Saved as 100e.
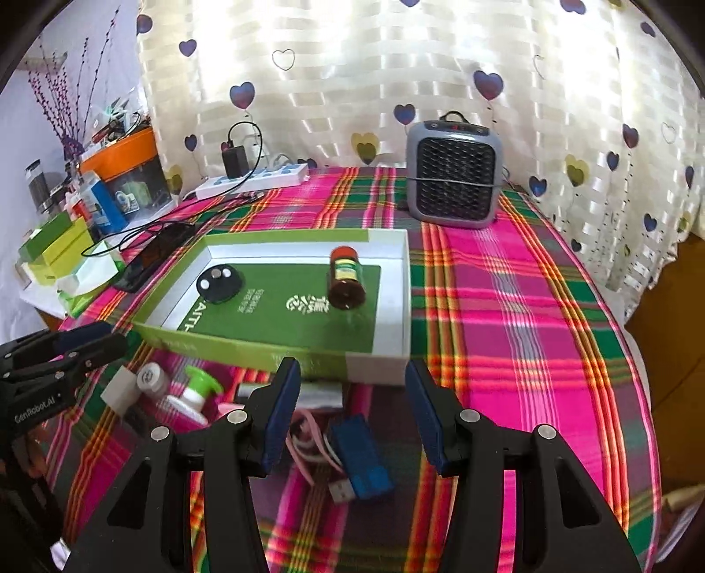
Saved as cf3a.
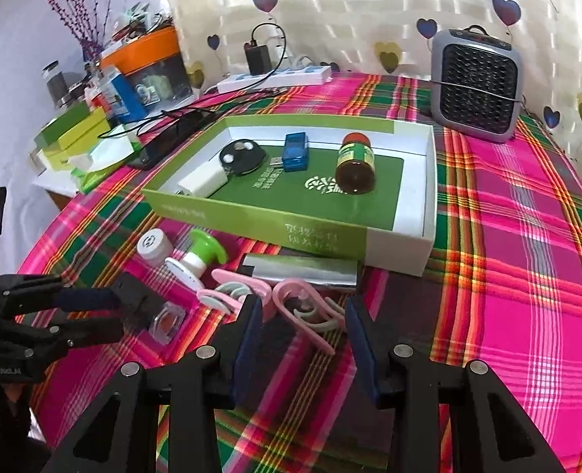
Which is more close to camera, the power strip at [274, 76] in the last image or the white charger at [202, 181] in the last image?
The white charger, I think.

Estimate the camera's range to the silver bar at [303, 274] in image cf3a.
Looks like 0.154 m.

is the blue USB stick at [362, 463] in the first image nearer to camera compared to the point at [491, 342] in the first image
Yes.

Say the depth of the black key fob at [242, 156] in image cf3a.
0.249 m, roughly.

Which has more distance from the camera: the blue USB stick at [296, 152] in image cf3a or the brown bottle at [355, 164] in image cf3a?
the blue USB stick

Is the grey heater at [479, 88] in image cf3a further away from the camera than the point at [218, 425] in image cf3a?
Yes.

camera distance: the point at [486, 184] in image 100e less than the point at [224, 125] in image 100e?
Yes.

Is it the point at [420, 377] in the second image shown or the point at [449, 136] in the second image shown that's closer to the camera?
The point at [420, 377] in the second image shown is in front.

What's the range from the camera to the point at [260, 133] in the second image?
Around 0.291 m.

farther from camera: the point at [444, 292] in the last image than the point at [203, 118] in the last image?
No.

